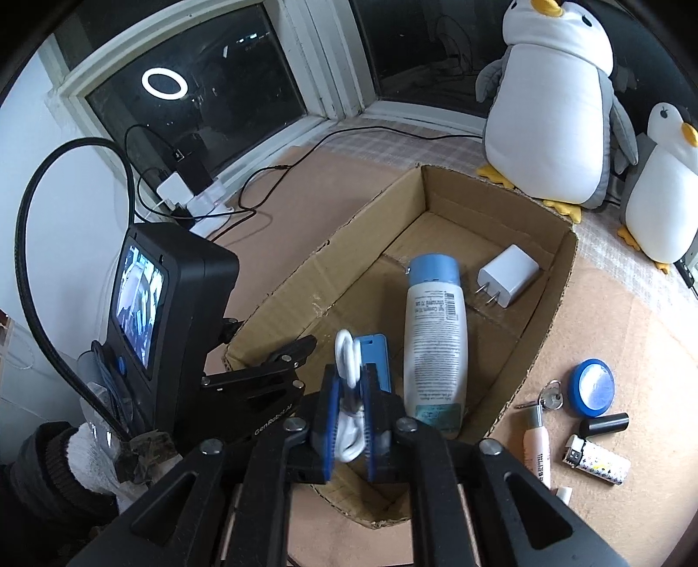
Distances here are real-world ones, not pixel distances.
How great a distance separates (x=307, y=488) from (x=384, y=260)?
219 millimetres

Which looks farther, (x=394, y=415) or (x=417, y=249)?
(x=417, y=249)

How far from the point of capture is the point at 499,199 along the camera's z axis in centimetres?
20.4

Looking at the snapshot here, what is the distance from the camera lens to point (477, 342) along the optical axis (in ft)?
0.648

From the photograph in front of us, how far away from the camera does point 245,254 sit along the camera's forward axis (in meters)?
0.326

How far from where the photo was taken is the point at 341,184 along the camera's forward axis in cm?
34.9

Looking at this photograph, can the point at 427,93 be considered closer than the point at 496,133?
No

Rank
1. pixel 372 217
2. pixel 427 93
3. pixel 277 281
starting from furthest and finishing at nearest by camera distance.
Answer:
pixel 427 93 → pixel 277 281 → pixel 372 217

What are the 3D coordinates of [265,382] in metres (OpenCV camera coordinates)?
(-0.054, 0.051, 0.160)

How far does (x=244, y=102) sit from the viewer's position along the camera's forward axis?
0.380m

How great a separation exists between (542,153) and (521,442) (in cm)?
28.0

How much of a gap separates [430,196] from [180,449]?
30.0 centimetres

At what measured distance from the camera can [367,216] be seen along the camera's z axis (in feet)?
0.741

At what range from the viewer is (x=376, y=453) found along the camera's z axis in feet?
0.230

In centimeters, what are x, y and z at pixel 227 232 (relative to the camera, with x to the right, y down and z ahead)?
(-18.4, -10.6, 36.4)

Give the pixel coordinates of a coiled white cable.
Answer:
(349, 392)

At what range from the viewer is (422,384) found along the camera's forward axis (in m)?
0.169

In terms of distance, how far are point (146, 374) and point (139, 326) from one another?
2.0 cm
